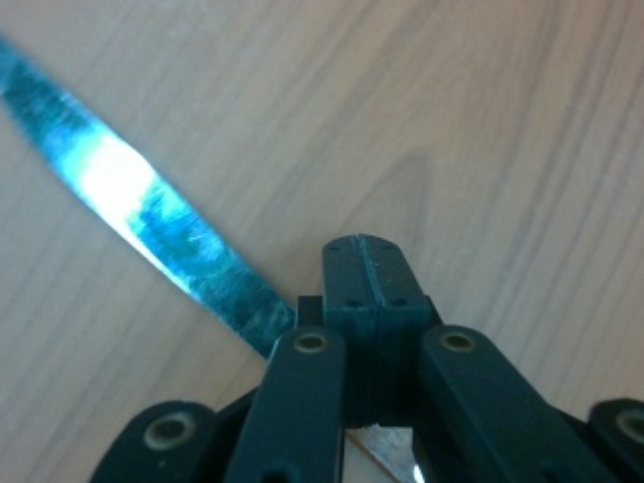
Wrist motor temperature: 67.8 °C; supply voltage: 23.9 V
**Distance of the point at <530, 298> from the lens in cm?**
Estimated at 12.7 cm.

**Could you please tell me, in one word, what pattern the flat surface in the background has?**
Woodgrain

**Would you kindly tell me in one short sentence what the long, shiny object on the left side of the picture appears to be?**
It appears to be the blade of a knife.

**From the camera, how far is the knife at <133, 206> in cm?**
The knife at <133, 206> sits about 11.0 cm away.

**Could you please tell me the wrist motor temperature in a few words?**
67.8 °C

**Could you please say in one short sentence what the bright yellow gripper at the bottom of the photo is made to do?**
The gripper is actually dark rather than bright yellow, and it is made to grasp objects.

**From where this photo was taken, how far away is the point at <242, 258> in cm?**
Close to 11.4 cm.

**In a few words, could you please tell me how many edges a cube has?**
Twelve edges

**Would you say the point at <3, 101> lies more than 20 cm from where the camera is? Return a boolean.**
False

